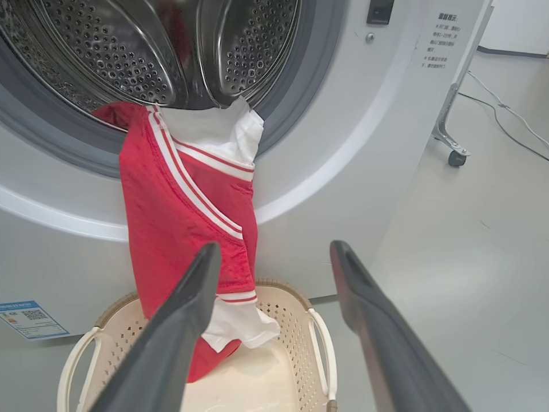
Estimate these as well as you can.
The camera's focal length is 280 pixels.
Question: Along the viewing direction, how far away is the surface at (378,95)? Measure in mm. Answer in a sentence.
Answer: The distance from the camera to the surface at (378,95) is 259 millimetres.

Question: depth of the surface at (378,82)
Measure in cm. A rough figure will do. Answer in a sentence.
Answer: Looking through the camera, the surface at (378,82) is about 25 centimetres away.

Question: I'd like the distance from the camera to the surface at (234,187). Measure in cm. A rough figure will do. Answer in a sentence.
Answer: Along the camera's viewing axis, the surface at (234,187) is 24 centimetres out.

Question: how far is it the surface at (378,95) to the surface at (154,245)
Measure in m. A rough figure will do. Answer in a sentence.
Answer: The actual distance between the surface at (378,95) and the surface at (154,245) is close to 0.24 metres.

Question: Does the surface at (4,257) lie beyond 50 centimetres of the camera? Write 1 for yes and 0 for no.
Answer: 0

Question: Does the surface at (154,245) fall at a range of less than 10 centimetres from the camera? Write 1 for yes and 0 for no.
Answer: 0

